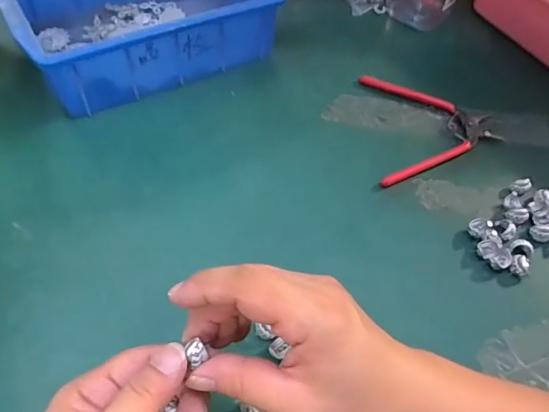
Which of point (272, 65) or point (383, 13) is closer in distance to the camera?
point (272, 65)

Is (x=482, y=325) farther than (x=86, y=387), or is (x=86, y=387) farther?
(x=482, y=325)

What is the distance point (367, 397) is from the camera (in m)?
0.205

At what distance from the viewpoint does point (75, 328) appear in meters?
0.317

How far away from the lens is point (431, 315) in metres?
0.342

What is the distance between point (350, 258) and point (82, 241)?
20.8 cm

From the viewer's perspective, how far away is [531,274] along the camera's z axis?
14.12 inches

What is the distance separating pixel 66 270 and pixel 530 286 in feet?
1.149

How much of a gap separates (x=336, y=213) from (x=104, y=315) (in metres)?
0.193

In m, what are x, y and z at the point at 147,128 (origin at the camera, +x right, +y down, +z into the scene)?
(-0.117, -0.071, 0.426)

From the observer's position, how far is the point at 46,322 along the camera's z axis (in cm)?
31.8

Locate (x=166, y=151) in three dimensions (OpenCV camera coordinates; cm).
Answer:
(-9.7, -4.8, 41.4)

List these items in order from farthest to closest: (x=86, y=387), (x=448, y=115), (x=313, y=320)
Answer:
(x=448, y=115), (x=86, y=387), (x=313, y=320)

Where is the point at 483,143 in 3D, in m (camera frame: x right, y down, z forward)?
(0.199, -0.060, 0.437)

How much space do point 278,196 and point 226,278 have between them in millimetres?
191

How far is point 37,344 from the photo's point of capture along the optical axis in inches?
12.16

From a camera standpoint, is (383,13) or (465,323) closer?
(465,323)

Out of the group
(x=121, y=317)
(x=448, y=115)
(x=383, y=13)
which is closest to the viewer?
(x=121, y=317)

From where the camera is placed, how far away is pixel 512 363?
32.1 cm

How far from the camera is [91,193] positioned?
1.248 ft

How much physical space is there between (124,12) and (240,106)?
18.6cm

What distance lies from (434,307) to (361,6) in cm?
38.7

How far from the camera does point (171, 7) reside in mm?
521
